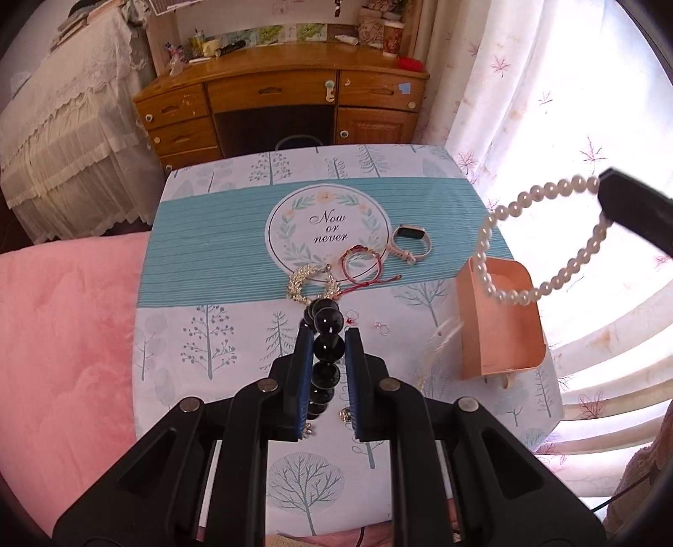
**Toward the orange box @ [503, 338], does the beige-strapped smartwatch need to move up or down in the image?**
Down

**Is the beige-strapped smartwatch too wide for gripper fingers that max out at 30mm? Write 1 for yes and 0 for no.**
1

